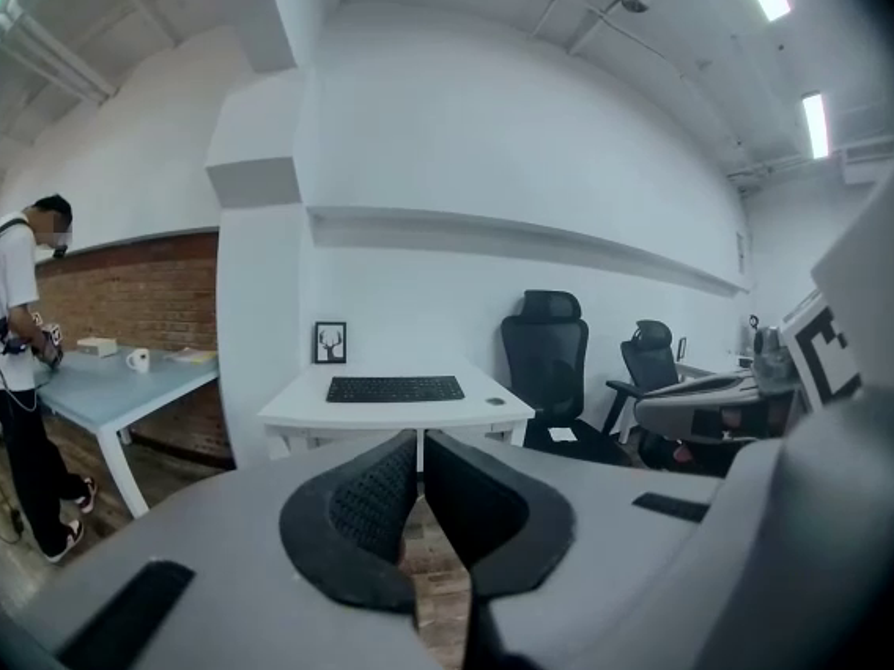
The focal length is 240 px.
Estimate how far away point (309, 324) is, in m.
1.034
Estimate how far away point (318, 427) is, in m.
0.570
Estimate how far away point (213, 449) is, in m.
1.033
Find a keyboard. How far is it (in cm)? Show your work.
Position in the image: (394, 389)
Opposite edges: (329, 390), (461, 390)
Apparent size = 461 - 329 = 132 px
Real size ≈ 43.8 cm
Distance = focal length × real size / apparent size = 240 × 43.8 / 132 = 79.6 cm
